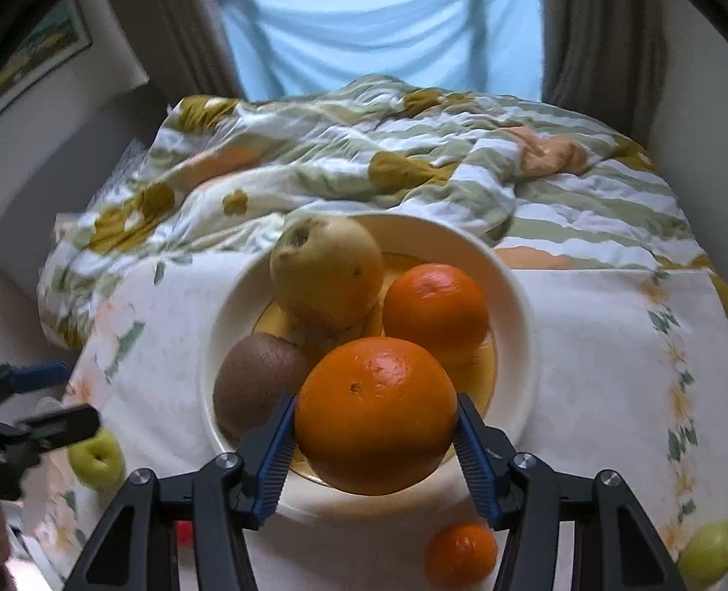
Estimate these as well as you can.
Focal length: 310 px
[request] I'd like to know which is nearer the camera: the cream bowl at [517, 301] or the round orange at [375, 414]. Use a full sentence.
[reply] From the camera's viewpoint, the closer of the cream bowl at [517, 301] and the round orange at [375, 414] is the round orange.
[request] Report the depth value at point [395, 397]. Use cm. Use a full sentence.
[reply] Looking through the camera, point [395, 397] is about 8.8 cm away.
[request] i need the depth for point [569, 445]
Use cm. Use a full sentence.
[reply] Point [569, 445] appears at a camera distance of 13.6 cm.
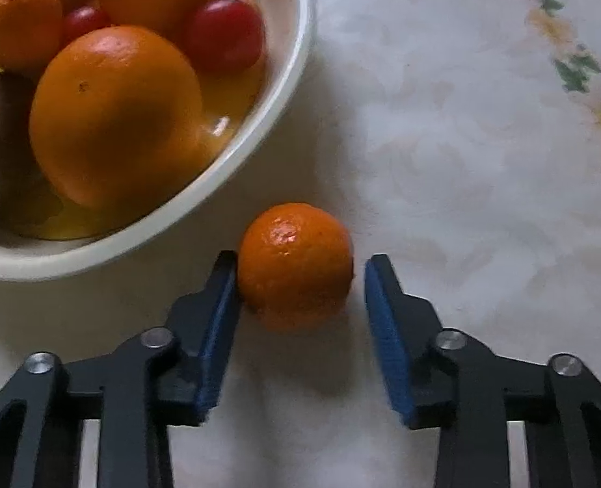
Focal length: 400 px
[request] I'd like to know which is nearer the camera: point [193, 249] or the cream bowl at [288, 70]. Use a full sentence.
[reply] From the camera's viewpoint, the closer of point [193, 249] and the cream bowl at [288, 70] is the cream bowl at [288, 70].
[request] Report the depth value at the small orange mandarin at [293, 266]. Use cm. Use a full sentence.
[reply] Looking through the camera, the small orange mandarin at [293, 266] is about 10.3 cm away.
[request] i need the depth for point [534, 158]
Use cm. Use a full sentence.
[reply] Point [534, 158] appears at a camera distance of 14.5 cm.
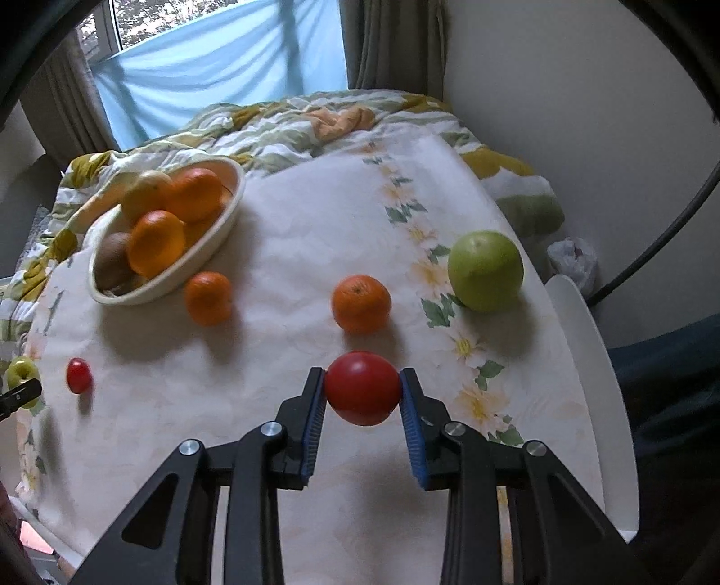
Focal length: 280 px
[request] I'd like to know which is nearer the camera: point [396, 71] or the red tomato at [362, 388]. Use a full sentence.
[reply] From the camera's viewpoint, the closer of point [396, 71] and the red tomato at [362, 388] is the red tomato at [362, 388].
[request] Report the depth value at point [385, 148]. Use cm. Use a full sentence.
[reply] Looking through the camera, point [385, 148] is about 29.7 cm away.
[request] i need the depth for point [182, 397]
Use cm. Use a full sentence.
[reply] Point [182, 397] appears at a camera distance of 15.5 cm.
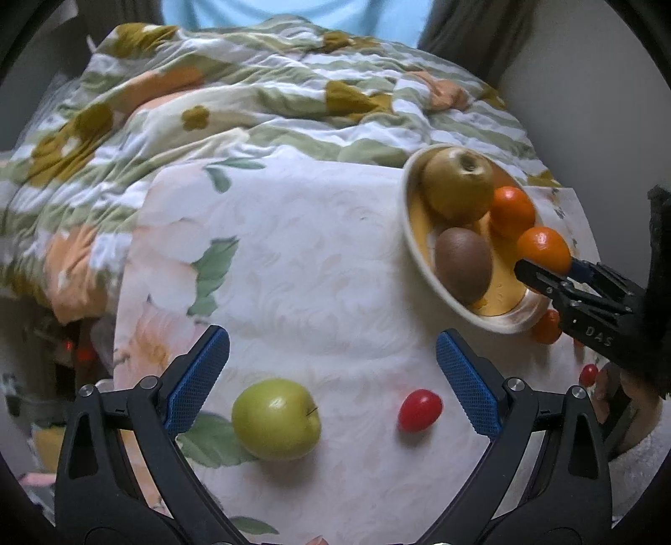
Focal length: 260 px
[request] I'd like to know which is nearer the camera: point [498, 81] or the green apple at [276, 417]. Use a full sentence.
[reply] From the camera's viewpoint, the closer of point [498, 81] and the green apple at [276, 417] is the green apple at [276, 417].
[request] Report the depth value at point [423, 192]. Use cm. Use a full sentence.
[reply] Looking through the camera, point [423, 192] is about 23.0 cm away.
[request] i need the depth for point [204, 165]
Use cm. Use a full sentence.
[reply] Point [204, 165] appears at a camera distance of 22.7 cm.
